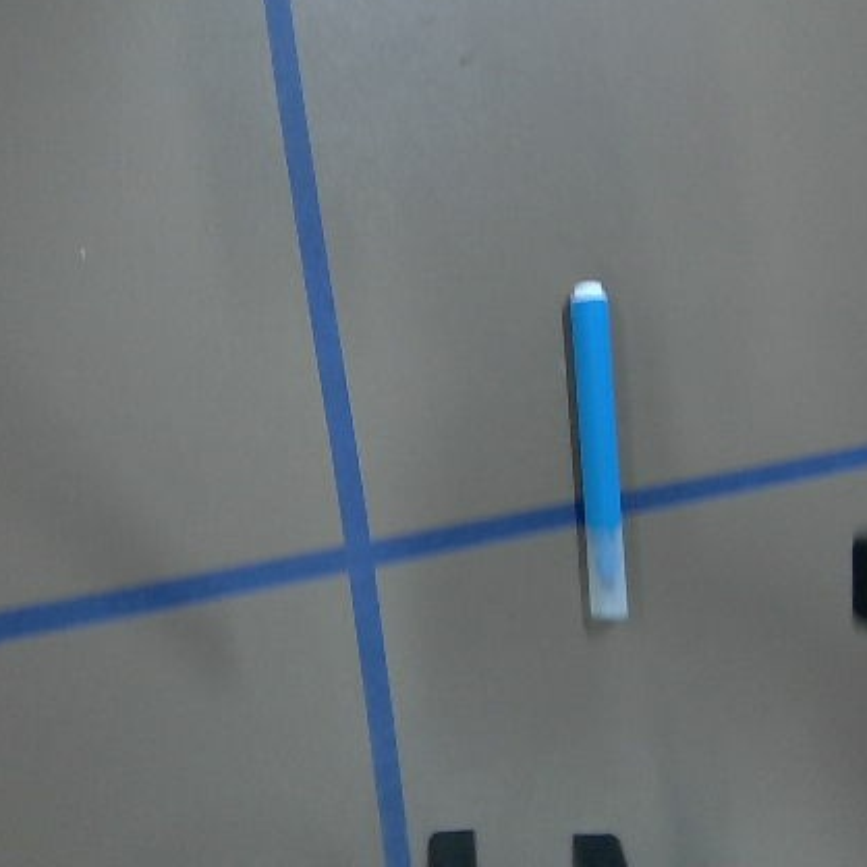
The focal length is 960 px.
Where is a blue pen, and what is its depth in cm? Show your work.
Position in the image: (590, 308)
Opposite edges: (588, 280), (609, 618)
Apparent size = √((609 - 588)² + (618 - 280)²) = 339 px
Actual size ≈ 14.1 cm
Depth = focal length · actual size / apparent size = 960 · 14.1 / 339 = 39.9 cm
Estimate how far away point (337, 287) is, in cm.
37.2
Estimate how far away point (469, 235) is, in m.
0.394
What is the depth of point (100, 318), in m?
0.340
